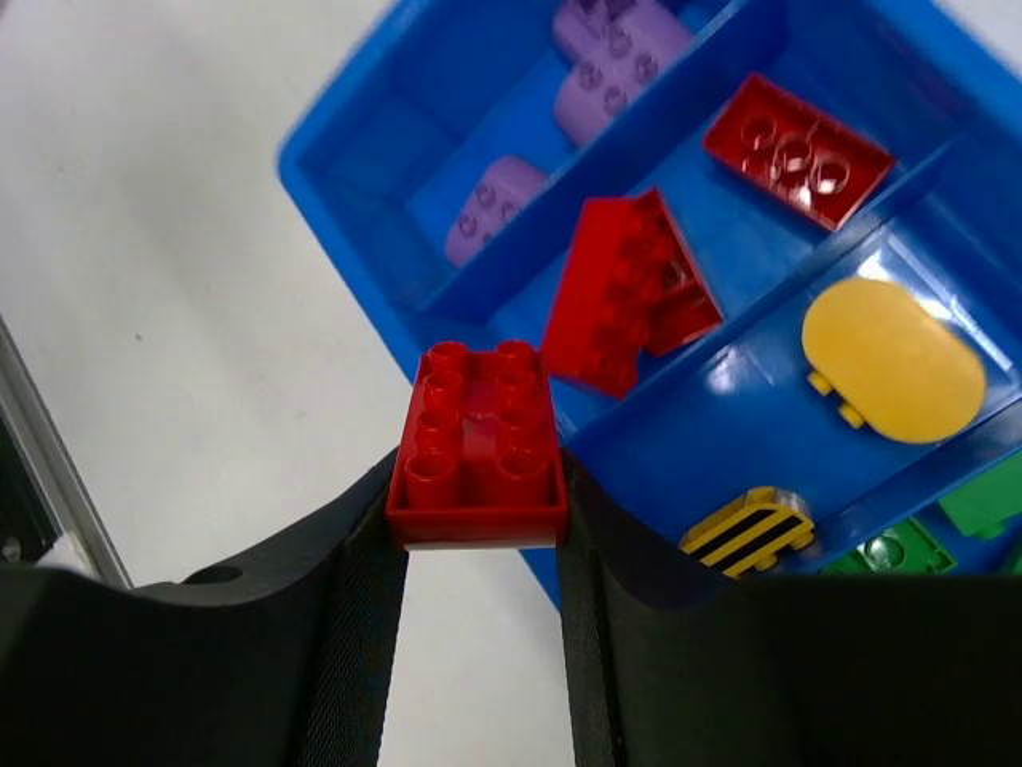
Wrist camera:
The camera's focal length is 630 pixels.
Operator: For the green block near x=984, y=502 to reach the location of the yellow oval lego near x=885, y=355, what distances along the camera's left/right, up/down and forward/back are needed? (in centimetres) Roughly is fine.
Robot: 3 centimetres left, then 5 centimetres up, then 1 centimetre forward
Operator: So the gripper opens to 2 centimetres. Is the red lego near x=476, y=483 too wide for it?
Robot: yes
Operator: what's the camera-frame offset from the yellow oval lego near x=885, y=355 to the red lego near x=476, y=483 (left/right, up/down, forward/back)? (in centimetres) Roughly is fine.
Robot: 13 centimetres left, then 3 centimetres down, then 9 centimetres back
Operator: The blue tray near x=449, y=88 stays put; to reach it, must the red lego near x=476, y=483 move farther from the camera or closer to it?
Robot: farther
